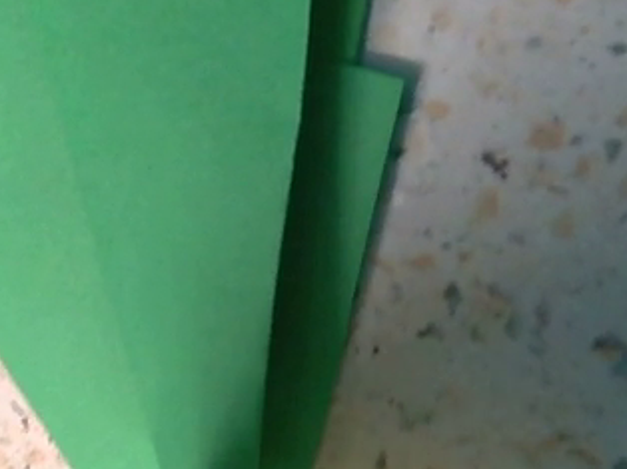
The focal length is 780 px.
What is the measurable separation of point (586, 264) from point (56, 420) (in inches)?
2.76

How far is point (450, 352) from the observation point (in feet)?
0.276

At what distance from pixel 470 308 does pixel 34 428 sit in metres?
0.075

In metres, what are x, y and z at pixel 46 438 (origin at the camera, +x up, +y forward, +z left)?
(-0.033, 0.119, 0.042)

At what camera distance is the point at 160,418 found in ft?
0.294

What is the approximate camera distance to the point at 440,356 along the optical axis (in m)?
0.085

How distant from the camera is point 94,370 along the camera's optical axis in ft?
0.309

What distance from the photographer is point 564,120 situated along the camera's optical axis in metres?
0.072

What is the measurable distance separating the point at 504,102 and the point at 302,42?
19mm

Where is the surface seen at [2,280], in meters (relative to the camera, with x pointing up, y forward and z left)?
(-0.006, 0.097, 0.040)

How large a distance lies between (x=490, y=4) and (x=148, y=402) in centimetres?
5.6

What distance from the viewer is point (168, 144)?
2.99 inches

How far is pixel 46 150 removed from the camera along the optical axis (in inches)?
3.32

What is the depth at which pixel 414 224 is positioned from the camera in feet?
0.265

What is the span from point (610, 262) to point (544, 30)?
21mm

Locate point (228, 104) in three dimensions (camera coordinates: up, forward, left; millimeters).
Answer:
(12, 73, 8)

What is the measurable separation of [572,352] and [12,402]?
0.279 ft

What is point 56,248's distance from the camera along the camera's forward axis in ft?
0.293
